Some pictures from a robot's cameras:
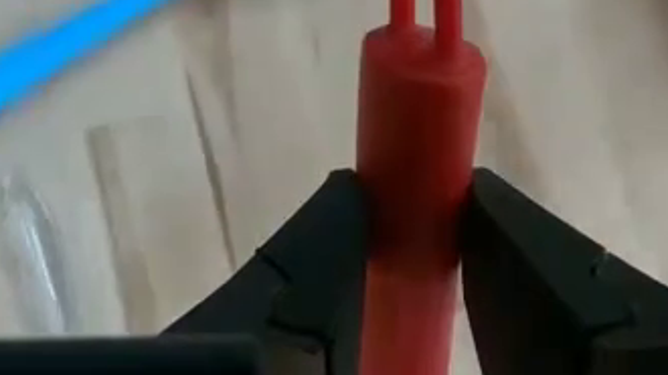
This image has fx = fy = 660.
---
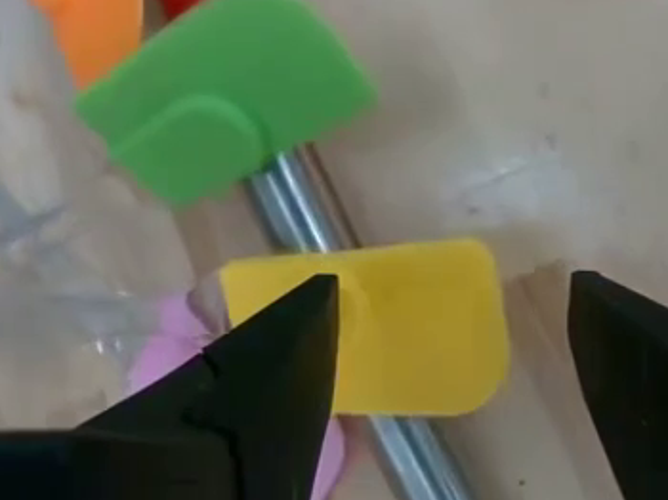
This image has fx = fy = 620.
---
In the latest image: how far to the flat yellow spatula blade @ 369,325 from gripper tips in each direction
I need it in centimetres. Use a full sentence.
Relative to the jaws and in their own frame, the flat yellow spatula blade @ 369,325 is 1.8 cm left, 0.8 cm down and 0.9 cm forward.

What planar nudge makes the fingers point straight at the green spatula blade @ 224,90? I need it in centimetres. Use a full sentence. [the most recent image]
To line the gripper up with the green spatula blade @ 224,90, it should move 4.4 cm left and 3.6 cm up.

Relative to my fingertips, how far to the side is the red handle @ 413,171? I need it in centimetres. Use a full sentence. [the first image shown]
Centering the tool tip on the red handle @ 413,171 calls for a sideways translation of 0.3 cm left.

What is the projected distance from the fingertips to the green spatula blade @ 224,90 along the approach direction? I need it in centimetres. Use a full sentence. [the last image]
Only counting the approach direction, the green spatula blade @ 224,90 is forward of the fingertip plane by 1.7 cm.

